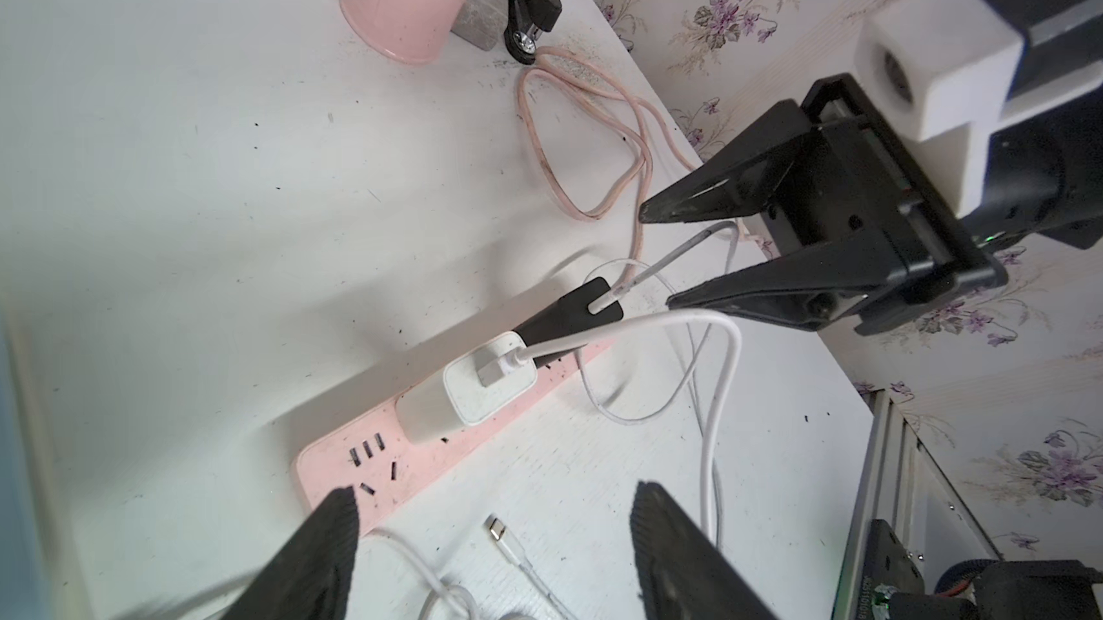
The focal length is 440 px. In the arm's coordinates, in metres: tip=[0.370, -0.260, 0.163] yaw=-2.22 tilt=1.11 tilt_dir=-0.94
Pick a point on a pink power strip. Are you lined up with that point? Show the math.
Pink power strip: at (363, 455)
Where the gripper would land if lowered straight down: (343, 534)
Gap right in the image ≈ -0.002 m
Gap up in the image ≈ 0.029 m
Image right, in the arm's axes = (cos(yaw), sin(yaw)) = (cos(-2.22), sin(-2.22)) = (-0.605, -0.797)
Image up, in the arm's axes = (-sin(yaw), cos(yaw)) = (0.797, -0.605)
Move = gap right × image right + gap up × image up = -0.002 × (-0.605, -0.797) + 0.029 × (0.797, -0.605) = (0.024, -0.016) m
New position = tip + move = (0.370, -0.260) + (0.024, -0.016) = (0.394, -0.276) m
Distance to move = √(0.024² + (-0.016)²) = 0.029 m
Lined up (within 0.02 m)? 0.029 ≥ 0.02, so no
